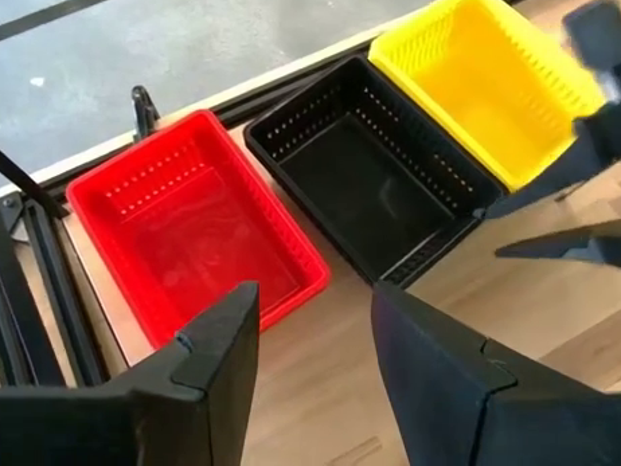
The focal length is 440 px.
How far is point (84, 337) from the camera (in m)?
0.355
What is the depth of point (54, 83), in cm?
150.8
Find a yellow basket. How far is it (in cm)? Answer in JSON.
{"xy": [485, 71], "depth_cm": 38.6}
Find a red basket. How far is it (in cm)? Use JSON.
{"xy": [192, 230], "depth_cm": 35.5}
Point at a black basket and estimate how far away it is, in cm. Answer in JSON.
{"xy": [366, 161], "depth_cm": 38.2}
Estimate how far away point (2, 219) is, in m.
0.223
